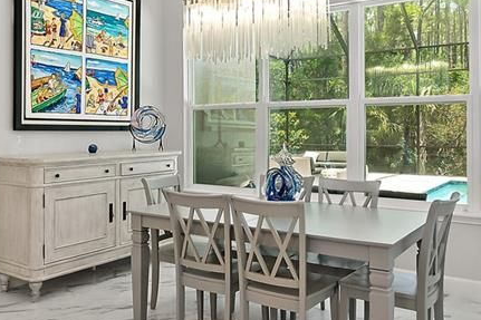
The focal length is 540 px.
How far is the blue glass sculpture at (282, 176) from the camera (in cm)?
333.2
